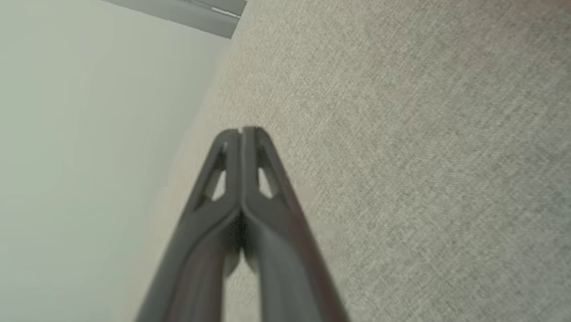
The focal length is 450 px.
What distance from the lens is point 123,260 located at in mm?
988

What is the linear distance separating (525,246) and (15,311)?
114.3cm

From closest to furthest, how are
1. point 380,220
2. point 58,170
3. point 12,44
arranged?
point 380,220
point 12,44
point 58,170

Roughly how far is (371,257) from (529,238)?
0.204 ft

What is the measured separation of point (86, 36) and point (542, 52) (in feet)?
2.104

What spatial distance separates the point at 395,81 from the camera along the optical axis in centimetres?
19.2

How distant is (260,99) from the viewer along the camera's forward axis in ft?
0.966

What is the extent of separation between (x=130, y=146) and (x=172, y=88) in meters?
0.143

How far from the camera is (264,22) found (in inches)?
12.60

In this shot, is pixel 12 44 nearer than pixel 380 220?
No

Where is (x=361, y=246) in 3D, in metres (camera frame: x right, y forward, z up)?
(0.030, 0.194, -0.034)

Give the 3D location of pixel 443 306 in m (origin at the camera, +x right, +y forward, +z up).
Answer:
(0.051, 0.162, -0.047)

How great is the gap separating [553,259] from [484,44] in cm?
7.1

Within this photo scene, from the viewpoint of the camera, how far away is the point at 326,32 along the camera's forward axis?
24.0 cm

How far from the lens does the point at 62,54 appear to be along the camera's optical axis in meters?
0.643

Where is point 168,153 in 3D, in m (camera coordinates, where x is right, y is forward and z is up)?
(-0.216, 0.825, 0.012)

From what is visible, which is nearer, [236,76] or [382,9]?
[382,9]

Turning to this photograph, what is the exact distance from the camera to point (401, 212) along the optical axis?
18.0 cm

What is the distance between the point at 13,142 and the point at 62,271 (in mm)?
365

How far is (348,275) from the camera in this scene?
7.81 inches

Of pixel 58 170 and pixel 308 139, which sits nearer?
pixel 308 139

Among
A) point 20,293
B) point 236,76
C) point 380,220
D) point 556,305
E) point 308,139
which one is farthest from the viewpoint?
point 20,293

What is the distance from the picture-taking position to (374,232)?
19.0 centimetres
